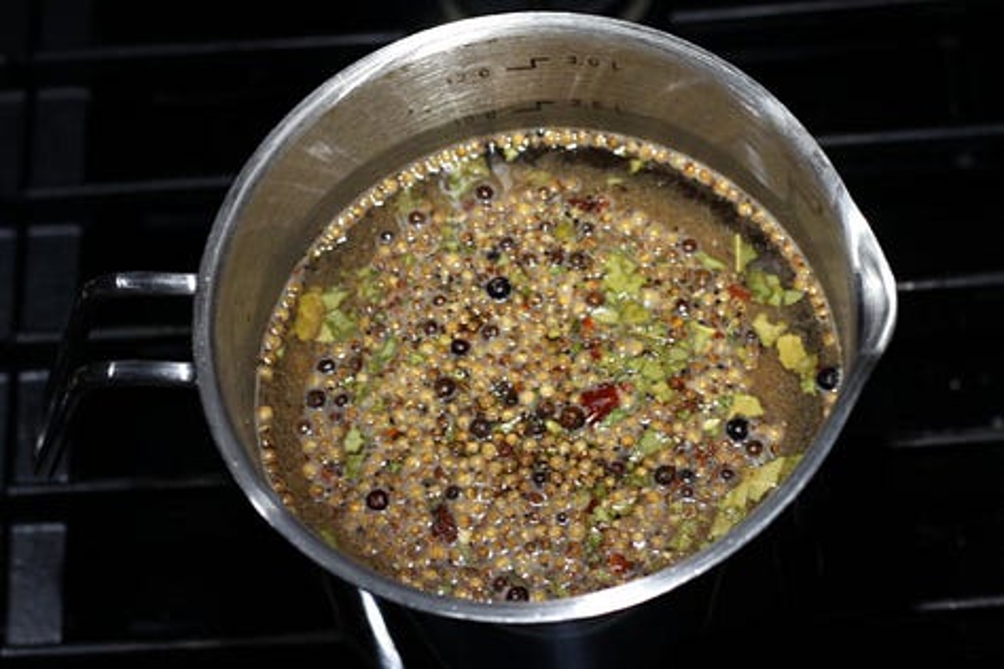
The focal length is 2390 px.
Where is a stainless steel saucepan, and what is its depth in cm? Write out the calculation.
Position in the image: (458, 109)
Edges: (77, 318), (827, 159)
Size in the image = sqrt((827 - 77)^2 + (318 - 159)^2) = 767 px
Real size ≈ 21.8 cm
Depth = focal length * real size / size in the image = 2390 * 21.8 / 767 = 67.9 cm
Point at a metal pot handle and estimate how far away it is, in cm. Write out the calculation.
Position in the image: (102, 371)
Edges: (34, 468), (164, 274)
Size in the image = sqrt((164 - 34)^2 + (468 - 274)^2) = 234 px
Real size ≈ 6.3 cm
Depth = focal length * real size / size in the image = 2390 * 6.3 / 234 = 64.3 cm
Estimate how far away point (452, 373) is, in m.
0.70
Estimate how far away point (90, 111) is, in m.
0.80
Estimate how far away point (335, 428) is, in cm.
69.6
